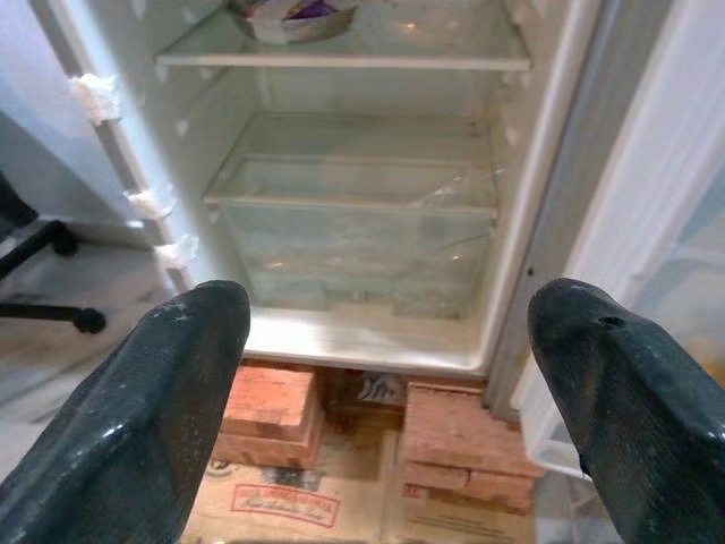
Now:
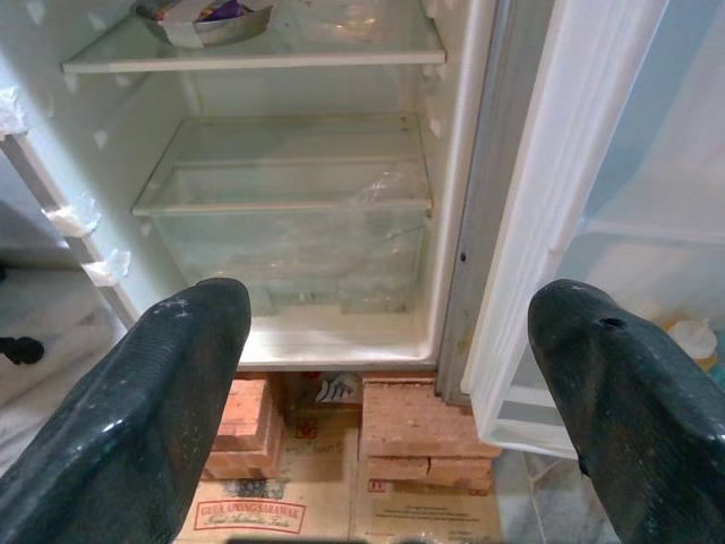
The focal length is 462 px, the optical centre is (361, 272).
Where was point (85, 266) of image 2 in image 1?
[156, 248]
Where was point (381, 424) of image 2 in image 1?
[423, 430]
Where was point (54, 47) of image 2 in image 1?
[150, 38]
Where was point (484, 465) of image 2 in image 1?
[525, 484]
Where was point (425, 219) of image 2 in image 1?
[489, 228]
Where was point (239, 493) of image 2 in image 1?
[276, 480]
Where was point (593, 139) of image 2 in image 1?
[697, 163]
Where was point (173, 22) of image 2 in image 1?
[262, 18]
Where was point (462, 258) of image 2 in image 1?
[529, 273]
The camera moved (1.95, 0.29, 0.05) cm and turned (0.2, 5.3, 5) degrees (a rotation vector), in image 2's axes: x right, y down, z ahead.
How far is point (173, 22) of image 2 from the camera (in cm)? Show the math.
Same point in image 1: (262, 18)
Lens distortion: small
Corrected for the turn = (262, 18) rotated by (-0.2, -5.3, -5) degrees = (194, 25)
Shift in x = 194 − 173 = 21 px
Pixels from centre = 194 − 361 = -167 px
Depth = (focal length × move right − pixels from centre × move ahead) ÷ shift = (462 × 1.95 − (-167) × 0.05) ÷ 21 = (900.9 − (-8.35)) ÷ 21 = 909.25 ÷ 21 = 43.3 cm
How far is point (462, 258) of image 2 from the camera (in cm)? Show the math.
Same point in image 1: (529, 273)
Lens distortion: small
Corrected for the turn = (529, 273) rotated by (-0.2, -5.3, -5) degrees = (482, 262)
Shift in x = 482 − 462 = 20 px
Pixels from centre = 482 − 361 = 121 px
Depth = (focal length × move right − pixels from centre × move ahead) ÷ shift = (462 × 1.95 − 121 × 0.05) ÷ 20 = (900.9 − 6.05) ÷ 20 = 894.85 ÷ 20 = 44.7 cm
